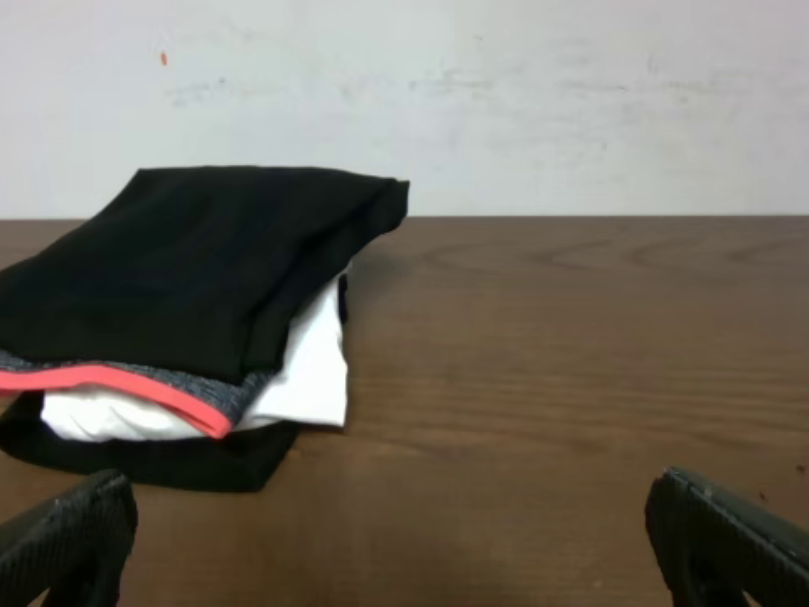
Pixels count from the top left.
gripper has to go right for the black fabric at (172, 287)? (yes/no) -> no
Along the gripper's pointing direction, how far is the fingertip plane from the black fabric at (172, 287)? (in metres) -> 0.197 m
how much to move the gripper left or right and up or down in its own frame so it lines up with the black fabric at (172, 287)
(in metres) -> left 0.120 m; down 0.049 m
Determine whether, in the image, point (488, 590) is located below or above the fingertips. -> below
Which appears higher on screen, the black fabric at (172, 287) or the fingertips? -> the black fabric at (172, 287)
